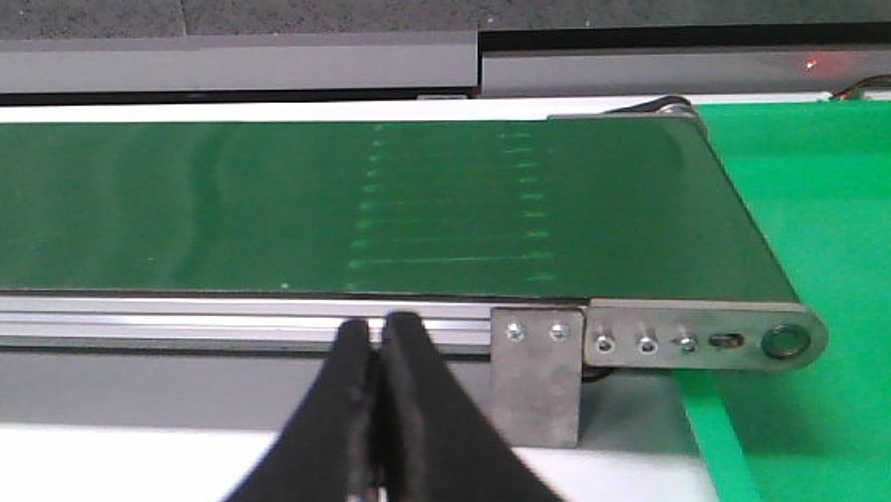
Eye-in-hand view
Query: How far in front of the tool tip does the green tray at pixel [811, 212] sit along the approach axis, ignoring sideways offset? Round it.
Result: 0.30 m
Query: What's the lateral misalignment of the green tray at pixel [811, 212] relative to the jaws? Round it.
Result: right: 0.24 m
